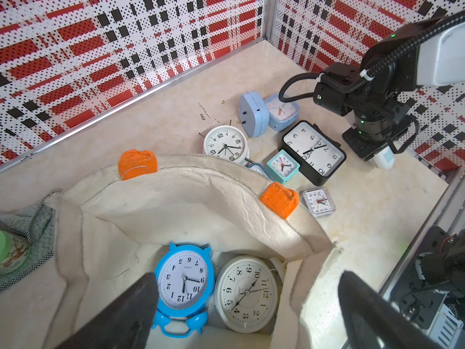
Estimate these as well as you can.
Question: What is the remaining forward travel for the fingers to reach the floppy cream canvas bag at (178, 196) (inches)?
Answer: 6.5 in

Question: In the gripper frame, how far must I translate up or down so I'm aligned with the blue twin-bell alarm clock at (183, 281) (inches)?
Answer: Down 9.0 in

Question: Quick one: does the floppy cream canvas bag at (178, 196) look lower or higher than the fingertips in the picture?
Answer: Higher

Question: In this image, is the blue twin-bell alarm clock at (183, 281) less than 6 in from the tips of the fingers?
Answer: No

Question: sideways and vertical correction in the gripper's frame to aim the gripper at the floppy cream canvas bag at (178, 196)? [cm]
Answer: Left 9.7 cm, down 6.3 cm

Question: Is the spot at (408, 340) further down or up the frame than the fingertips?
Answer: Down

